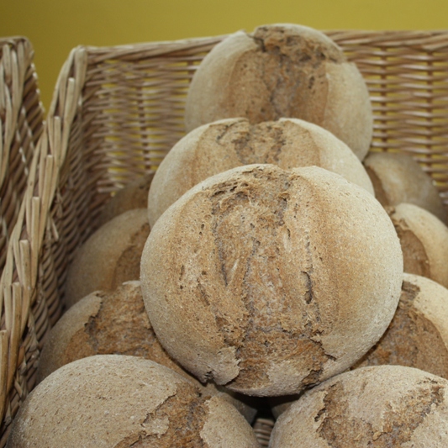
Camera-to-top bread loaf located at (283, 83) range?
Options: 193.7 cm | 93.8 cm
93.8 cm

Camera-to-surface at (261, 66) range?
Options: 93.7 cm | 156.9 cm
93.7 cm

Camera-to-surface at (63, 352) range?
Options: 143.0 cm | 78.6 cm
78.6 cm

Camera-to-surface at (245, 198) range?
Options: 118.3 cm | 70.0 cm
70.0 cm

